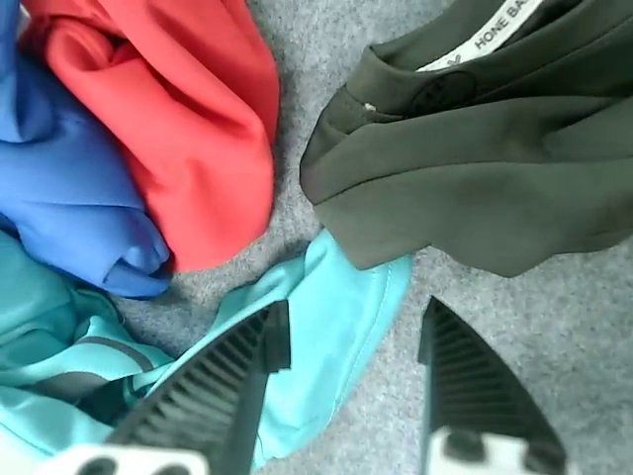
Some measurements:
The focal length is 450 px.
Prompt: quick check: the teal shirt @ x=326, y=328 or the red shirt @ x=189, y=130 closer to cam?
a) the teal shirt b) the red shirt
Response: b)

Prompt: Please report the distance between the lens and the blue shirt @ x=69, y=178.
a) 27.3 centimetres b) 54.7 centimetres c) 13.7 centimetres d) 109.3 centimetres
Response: c)

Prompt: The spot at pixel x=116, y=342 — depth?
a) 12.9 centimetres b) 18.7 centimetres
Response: b)

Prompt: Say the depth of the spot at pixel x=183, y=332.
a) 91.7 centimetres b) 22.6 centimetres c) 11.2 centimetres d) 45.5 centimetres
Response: b)

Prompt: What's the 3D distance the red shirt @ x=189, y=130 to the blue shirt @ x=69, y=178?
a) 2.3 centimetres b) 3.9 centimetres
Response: b)

